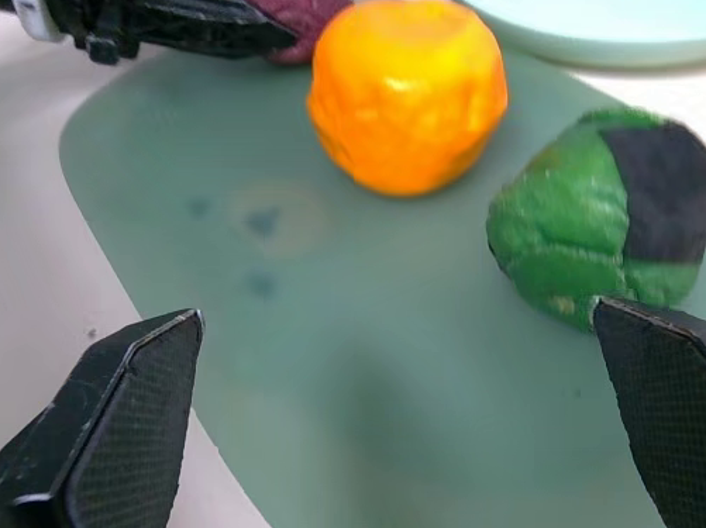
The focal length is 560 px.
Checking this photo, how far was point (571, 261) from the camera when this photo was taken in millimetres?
151

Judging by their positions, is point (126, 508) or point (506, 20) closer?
point (126, 508)

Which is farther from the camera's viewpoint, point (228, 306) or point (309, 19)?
point (309, 19)

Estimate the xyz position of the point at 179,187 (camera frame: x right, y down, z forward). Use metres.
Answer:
(-0.074, -0.032, 0.238)

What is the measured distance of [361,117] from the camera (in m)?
0.189

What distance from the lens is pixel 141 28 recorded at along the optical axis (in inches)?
9.77

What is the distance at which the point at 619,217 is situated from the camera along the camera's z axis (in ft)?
0.469

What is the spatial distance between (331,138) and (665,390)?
151mm

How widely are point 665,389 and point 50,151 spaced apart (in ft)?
0.922

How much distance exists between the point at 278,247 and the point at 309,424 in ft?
0.240

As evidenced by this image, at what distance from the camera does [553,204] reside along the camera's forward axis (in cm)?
15.0

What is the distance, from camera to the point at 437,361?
0.549 feet

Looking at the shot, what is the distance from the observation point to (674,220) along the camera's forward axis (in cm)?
14.5

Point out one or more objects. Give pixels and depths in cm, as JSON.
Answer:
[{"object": "green ball", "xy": [608, 217], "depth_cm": 14.3}]

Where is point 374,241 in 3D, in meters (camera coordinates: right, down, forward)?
(0.008, -0.008, 0.202)

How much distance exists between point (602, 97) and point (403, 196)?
0.333 feet

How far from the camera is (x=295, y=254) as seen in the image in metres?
0.204

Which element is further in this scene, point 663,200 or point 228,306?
point 228,306
